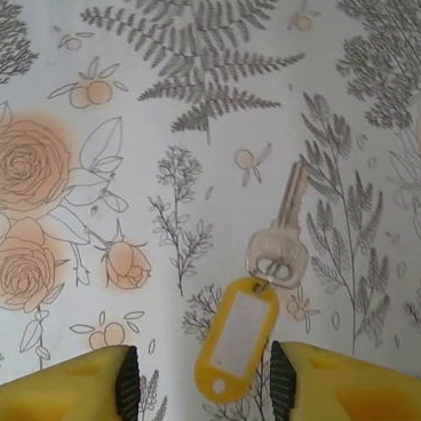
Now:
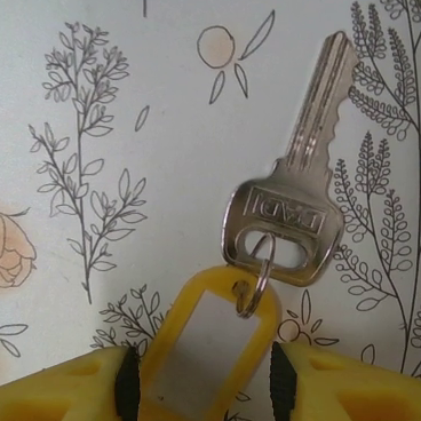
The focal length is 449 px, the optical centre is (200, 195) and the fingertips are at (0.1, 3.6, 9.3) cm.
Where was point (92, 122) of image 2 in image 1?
[183, 195]
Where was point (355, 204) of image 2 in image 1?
[318, 235]
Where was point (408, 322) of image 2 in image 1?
[353, 298]
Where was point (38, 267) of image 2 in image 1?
[151, 275]
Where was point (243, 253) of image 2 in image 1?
[258, 270]
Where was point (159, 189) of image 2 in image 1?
[219, 229]
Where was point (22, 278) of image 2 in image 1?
[142, 283]
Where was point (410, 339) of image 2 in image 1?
[355, 307]
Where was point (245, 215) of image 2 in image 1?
[258, 250]
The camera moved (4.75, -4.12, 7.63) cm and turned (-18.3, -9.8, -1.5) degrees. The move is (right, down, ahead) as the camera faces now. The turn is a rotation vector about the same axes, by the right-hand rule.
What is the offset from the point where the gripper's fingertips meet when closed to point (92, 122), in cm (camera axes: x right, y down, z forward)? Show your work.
Match in image 1: (183, 195)
Lens distortion: small
With the camera's turn undone = (183, 195) rotated by (18.3, 9.8, 1.5) degrees = (264, 46)
Shift in x = 264 - 92 = 172 px
Pixels from centre = 264 - 200 = 64 px
Depth = (focal length × move right - pixels from centre × move ahead) / shift = (449 × 4.75 - 64 × 7.63) / 172 = (2132.75 - 488.32) / 172 = 1644.43 / 172 = 9.6 cm
Right of the camera = (x - centre x) × depth / focal length = (92 - 200) × 9.6 / 449 = -2.3 cm
Down from the camera = (y - centre y) × depth / focal length = (122 - 195) × 9.6 / 449 = -1.6 cm
From the fingertips = (right, down, depth) - fingertips = (-2.3, -1.6, 9.6) - (0.1, 3.6, 9.3) = (-2.4, -5.2, 0.3) cm
Is that point where the fingertips would close? no
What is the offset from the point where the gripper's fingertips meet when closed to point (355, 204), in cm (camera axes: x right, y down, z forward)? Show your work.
Match in image 1: (318, 235)
Lens distortion: small
With the camera's turn undone = (318, 235) rotated by (18.3, 9.8, 1.5) degrees = (410, 92)
Shift in y = 92 - 204 = -112 px
Pixels from centre = 92 - 195 = -103 px
Depth = (focal length × move down - pixels from centre × move ahead) / shift = (449 × (-4.12) - (-103) × 7.63) / (-112) = (-1849.88 - (-785.89)) / (-112) = -1063.99 / (-112) = 9.5 cm
Right of the camera = (x - centre x) × depth / focal length = (355 - 200) × 9.5 / 449 = 3.3 cm
Down from the camera = (y - centre y) × depth / focal length = (204 - 195) × 9.5 / 449 = 0.2 cm
From the fingertips = (right, down, depth) - fingertips = (3.3, 0.2, 9.5) - (0.1, 3.6, 9.3) = (3.2, -3.4, 0.2) cm
Is that point where the fingertips would close? no
